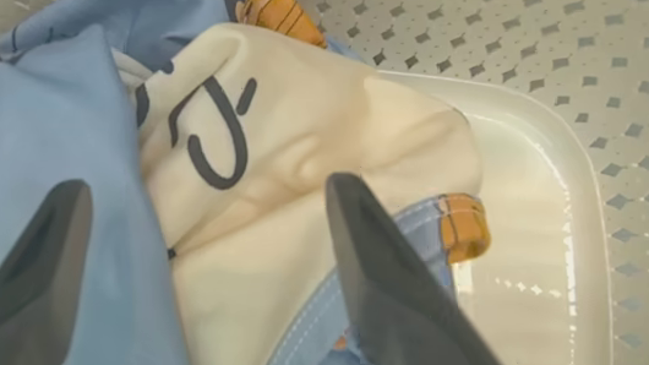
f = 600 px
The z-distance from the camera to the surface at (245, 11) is 159 mm.
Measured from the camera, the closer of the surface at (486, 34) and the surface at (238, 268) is the surface at (238, 268).
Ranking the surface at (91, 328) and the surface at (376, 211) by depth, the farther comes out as the surface at (91, 328).
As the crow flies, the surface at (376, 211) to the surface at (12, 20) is 130 mm.
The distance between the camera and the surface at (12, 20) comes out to 162 mm.
